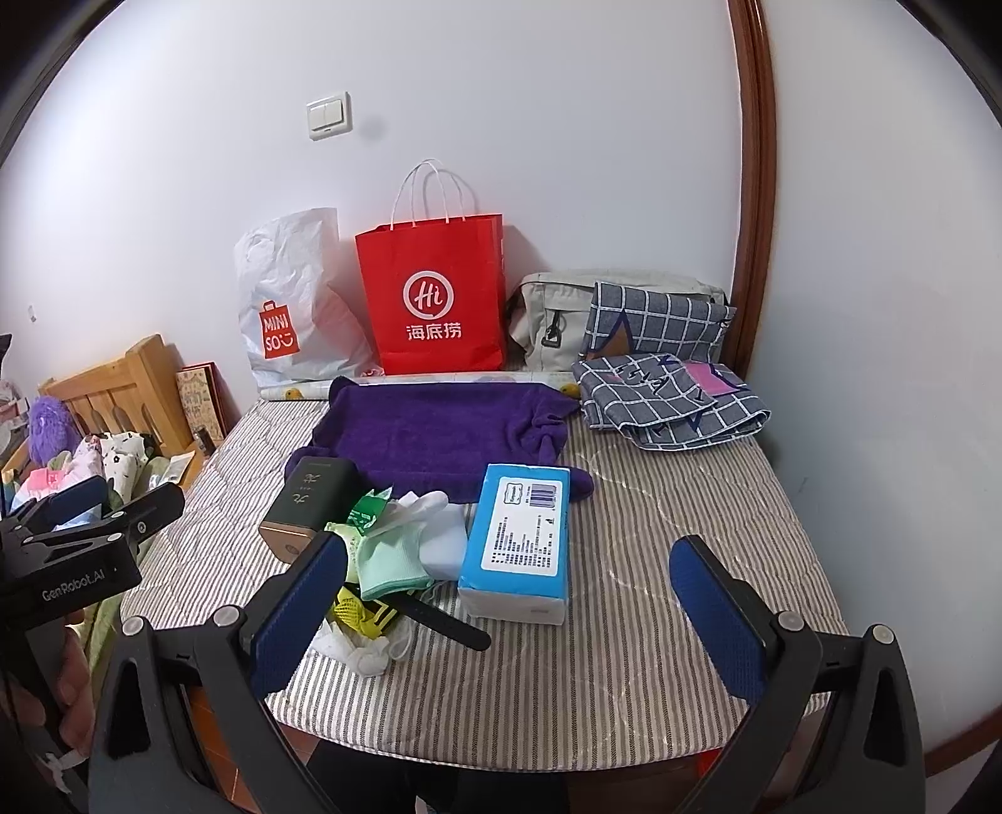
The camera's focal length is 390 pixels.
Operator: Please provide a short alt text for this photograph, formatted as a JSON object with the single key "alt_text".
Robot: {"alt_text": "A robotic gripper faces a table with a striped cover, holding bags, boxes, folded fabric and assorted small items against a pale wall."}
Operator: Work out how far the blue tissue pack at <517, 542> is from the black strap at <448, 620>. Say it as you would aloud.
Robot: ten centimetres
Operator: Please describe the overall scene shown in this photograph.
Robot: A table with a striped, quilted cover stands against a pale wall, with bags lined up at the back and fabric, boxes and a pile of small items in front of them. The dark jaws of a gripper extend into the foreground, and another device marked "GenRobot.AI" is visible at the left. Part of a wooden bed frame with clothing and a fluffy purple item can be seen beyond the table on the left.
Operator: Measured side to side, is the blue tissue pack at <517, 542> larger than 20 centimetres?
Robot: no
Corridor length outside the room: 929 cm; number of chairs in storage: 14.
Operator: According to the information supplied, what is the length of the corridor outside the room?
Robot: 929 cm
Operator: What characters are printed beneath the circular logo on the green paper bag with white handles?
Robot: The paper bag with white handles is red rather than green, and the characters beneath its logo are 海底捞.
